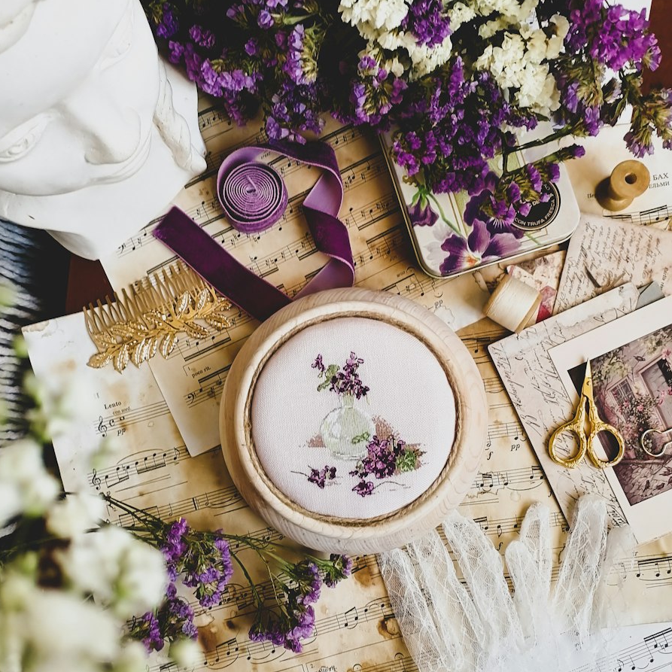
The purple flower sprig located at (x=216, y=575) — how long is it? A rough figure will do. Probably 0.15 meters.
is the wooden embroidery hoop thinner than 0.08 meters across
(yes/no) no
